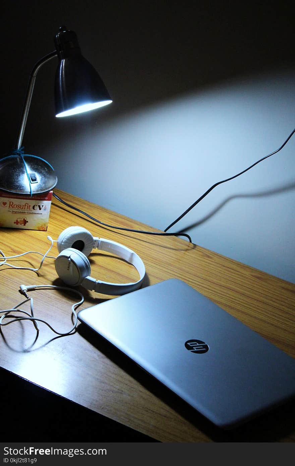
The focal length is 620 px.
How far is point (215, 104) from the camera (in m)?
1.384
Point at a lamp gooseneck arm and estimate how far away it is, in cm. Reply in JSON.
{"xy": [29, 96], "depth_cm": 133.7}
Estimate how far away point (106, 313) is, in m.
1.091
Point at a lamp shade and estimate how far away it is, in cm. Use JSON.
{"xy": [76, 78], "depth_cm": 119.7}
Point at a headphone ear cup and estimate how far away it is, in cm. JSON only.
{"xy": [72, 266], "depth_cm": 115.8}
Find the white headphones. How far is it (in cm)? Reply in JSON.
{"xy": [81, 265], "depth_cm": 115.3}
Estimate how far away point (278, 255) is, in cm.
139.9
